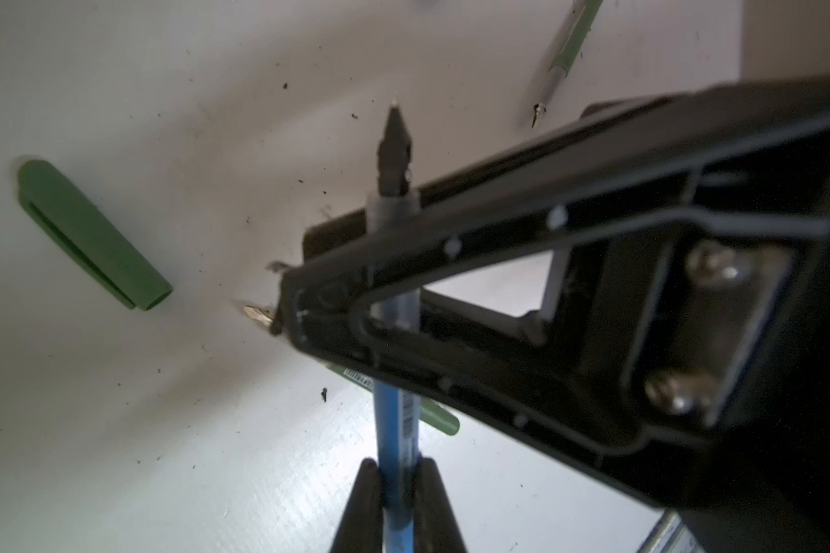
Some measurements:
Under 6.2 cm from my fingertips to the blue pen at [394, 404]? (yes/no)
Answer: yes
